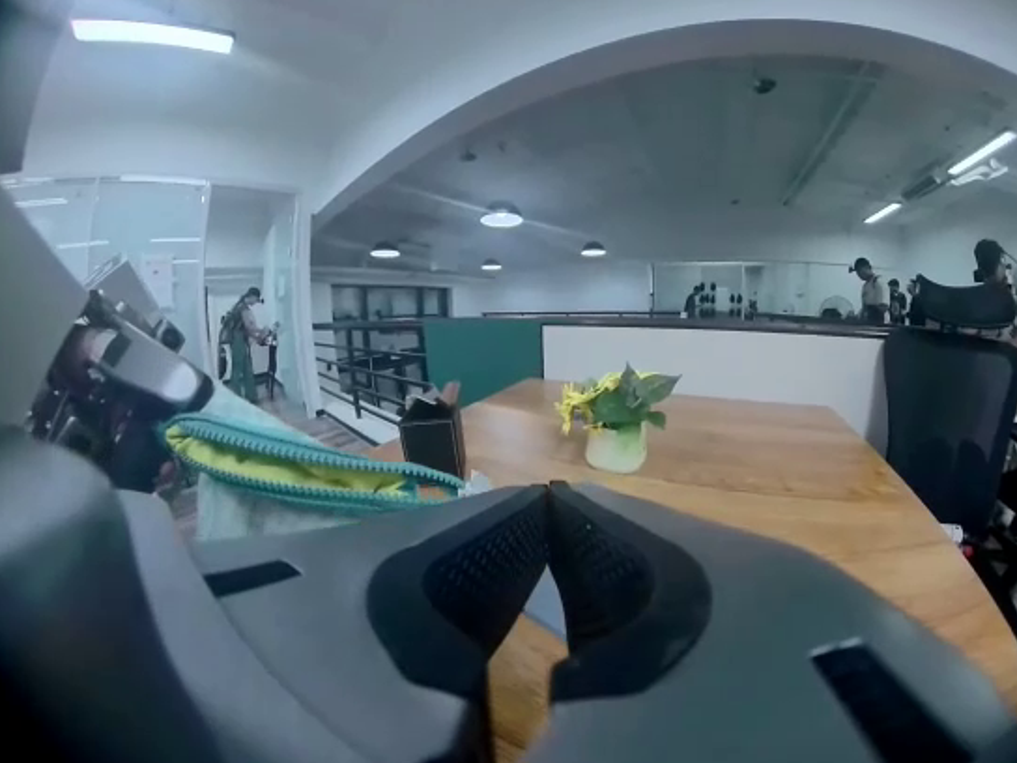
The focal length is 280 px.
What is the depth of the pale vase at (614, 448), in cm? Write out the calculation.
True size ≈ 9.7 cm
Edges: (587, 448), (645, 448)
Size in pixels = 645 − 587 = 58 px
Distance = focal length × true size / size in pixels = 280 × 9.7 / 58 = 46.8 cm
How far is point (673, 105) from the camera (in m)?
2.29
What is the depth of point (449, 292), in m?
5.31
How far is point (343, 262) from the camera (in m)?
3.94
